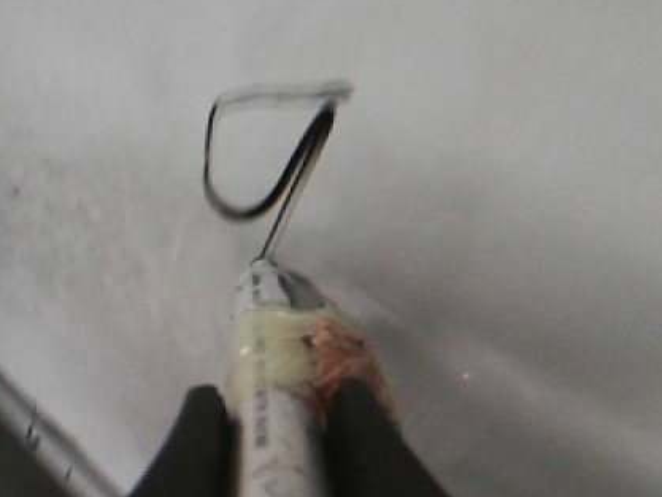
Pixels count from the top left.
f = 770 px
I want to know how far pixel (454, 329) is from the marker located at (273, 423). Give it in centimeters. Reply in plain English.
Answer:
Around 8.5 cm, point to point.
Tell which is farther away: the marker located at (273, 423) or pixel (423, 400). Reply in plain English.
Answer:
Pixel (423, 400) sits farther back.
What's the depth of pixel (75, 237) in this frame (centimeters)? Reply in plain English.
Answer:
The depth is 23.7 cm.
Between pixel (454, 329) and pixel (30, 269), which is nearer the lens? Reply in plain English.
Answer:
That's pixel (454, 329).
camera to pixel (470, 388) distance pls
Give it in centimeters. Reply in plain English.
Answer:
Close to 17.8 cm.
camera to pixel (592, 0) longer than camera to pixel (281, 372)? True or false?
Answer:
True.
